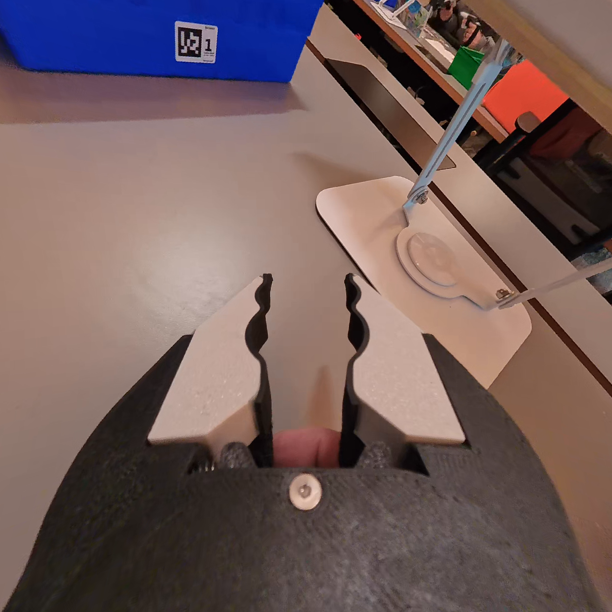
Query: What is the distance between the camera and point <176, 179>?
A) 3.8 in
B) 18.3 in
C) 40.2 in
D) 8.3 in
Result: D)
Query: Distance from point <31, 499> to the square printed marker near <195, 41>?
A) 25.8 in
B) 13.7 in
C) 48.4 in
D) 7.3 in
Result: B)
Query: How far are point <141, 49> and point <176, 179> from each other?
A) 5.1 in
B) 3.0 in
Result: A)
